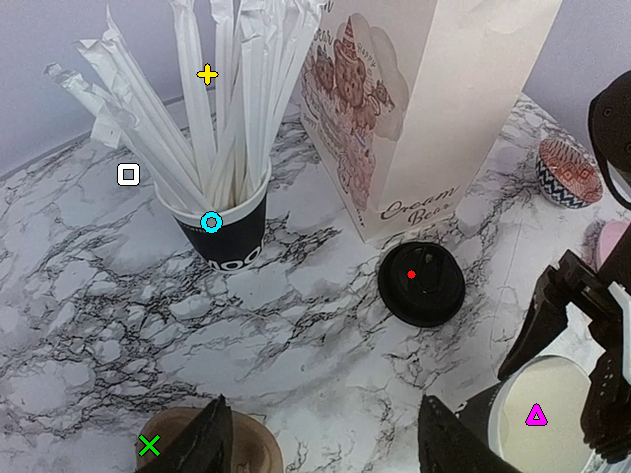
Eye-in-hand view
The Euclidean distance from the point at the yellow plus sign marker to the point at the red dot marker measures 0.440 metres.
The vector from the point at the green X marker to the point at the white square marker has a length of 0.317 metres.
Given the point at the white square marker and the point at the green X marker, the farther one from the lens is the point at the white square marker.
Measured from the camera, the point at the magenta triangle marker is 0.158 metres away.
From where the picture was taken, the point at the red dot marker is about 0.303 metres away.
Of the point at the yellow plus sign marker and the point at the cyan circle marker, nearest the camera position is the point at the cyan circle marker.
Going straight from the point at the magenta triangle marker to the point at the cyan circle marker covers 0.246 metres.
